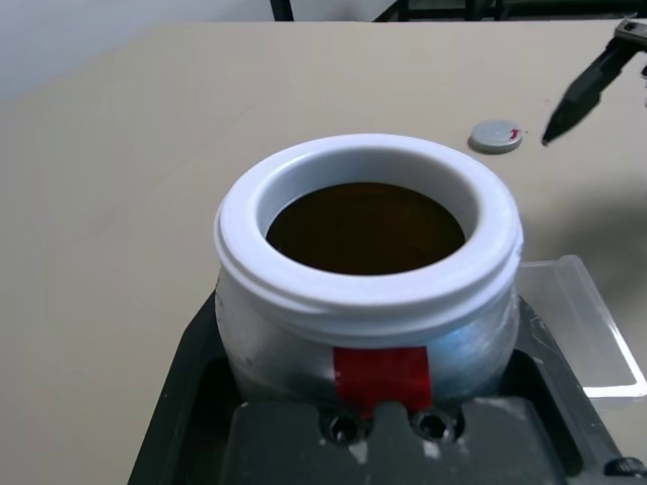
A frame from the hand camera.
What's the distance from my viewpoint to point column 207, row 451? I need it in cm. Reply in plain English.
Relative to the camera, point column 207, row 451 sits at a depth of 7.4 centimeters.
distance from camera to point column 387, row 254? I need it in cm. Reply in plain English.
Seen from the camera, point column 387, row 254 lies at a depth of 9.8 centimeters.
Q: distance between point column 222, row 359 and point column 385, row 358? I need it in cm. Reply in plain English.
Measured in 3D, the distance from point column 222, row 359 to point column 385, row 358 is 3.5 centimeters.
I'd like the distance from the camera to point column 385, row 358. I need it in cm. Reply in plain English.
By my estimate, point column 385, row 358 is 6.3 centimeters from the camera.
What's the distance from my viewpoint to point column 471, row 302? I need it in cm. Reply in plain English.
The camera depth at point column 471, row 302 is 6.2 centimeters.
